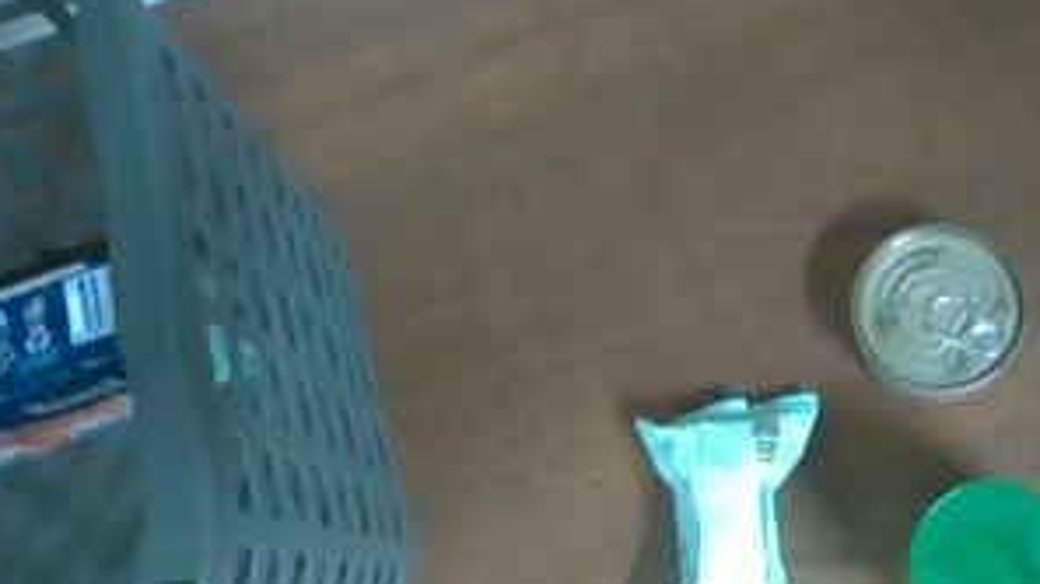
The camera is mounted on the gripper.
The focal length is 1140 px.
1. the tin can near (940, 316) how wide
about 7.4 cm
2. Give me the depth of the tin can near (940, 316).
about 50.1 cm
